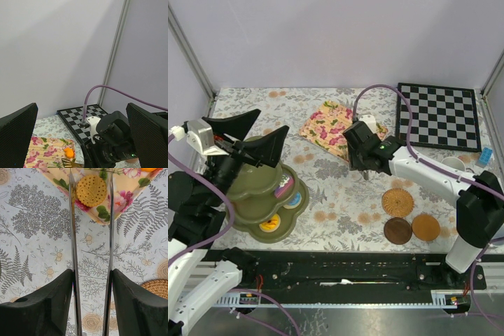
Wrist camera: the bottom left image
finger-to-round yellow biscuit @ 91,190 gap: 14.5 centimeters
